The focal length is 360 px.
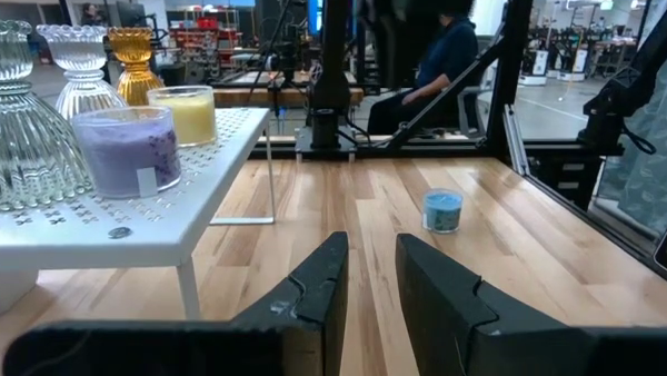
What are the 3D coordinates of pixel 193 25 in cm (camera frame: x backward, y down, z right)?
(-335.5, -150.3, -128.6)

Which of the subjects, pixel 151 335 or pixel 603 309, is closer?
pixel 151 335

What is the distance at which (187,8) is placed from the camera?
3.320 m

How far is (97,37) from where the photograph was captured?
0.244 m

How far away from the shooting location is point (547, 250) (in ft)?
1.442

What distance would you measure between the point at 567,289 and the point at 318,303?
407mm

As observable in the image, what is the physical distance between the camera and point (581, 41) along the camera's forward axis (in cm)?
326.3

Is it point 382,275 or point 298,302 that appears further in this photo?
point 382,275

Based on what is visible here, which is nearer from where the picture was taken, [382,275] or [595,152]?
[382,275]

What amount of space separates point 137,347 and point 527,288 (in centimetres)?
41.6

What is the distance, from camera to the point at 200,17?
10.952ft

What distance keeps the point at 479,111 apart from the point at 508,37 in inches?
7.74

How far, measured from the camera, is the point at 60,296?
36.2cm

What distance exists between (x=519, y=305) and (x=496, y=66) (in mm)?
739

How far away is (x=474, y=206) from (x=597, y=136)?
15.51 inches

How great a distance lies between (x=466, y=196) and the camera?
23.17 inches

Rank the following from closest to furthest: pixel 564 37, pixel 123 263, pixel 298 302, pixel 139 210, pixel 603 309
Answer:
pixel 298 302 → pixel 123 263 → pixel 139 210 → pixel 603 309 → pixel 564 37

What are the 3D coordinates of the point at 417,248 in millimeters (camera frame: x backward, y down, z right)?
(-91, 15, 21)

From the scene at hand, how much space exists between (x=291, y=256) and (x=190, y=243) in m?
0.263

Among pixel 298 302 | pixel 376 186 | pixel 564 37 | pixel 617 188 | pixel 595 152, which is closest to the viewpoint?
pixel 298 302

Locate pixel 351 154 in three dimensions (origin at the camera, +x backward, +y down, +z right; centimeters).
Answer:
(-75.5, -7.1, 3.9)

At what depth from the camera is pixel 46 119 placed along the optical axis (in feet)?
0.690

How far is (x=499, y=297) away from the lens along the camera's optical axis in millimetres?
65
